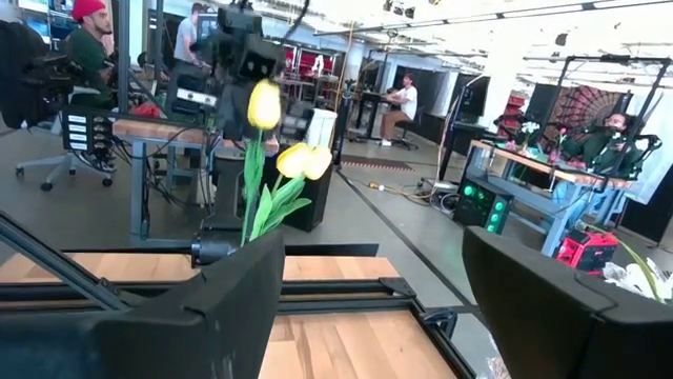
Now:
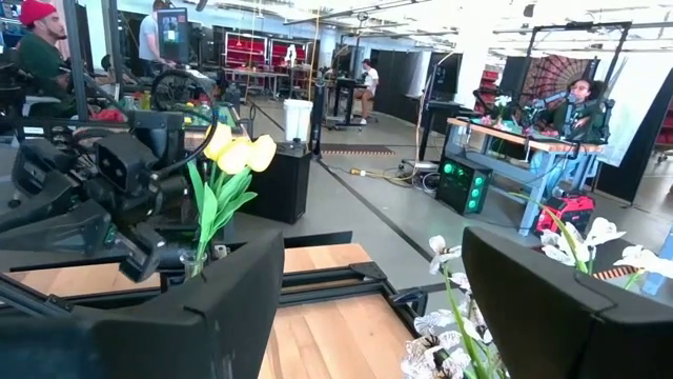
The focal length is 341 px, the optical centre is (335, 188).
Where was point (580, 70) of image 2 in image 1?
[612, 102]
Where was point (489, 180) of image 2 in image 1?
[510, 206]
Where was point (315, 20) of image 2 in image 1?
[346, 33]
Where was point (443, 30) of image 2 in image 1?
[471, 52]
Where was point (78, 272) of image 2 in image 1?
[119, 259]
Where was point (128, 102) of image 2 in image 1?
[165, 99]
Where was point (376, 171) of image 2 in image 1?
[395, 186]
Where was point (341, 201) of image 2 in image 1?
[358, 214]
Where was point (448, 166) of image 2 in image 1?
[468, 189]
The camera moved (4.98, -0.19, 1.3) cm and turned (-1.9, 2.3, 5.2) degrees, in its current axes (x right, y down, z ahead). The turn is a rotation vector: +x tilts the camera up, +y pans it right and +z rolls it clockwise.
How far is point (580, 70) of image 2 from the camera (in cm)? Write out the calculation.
Match in image 1: (612, 102)
Lens distortion: small
Without the rotation = (612, 102) rotated by (1.9, -2.3, -5.2) degrees = (583, 69)
Disparity in x = 583 - 580 = 3 px, too small to triangulate
Depth by eye ≈ 332.7 cm
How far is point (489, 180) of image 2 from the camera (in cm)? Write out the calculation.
Match in image 1: (510, 206)
Lens distortion: small
Without the rotation = (510, 206) rotated by (1.9, -2.3, -5.2) degrees = (493, 179)
Disparity in x = 493 - 489 = 4 px, too small to triangulate
Depth by eye ≈ 326.2 cm
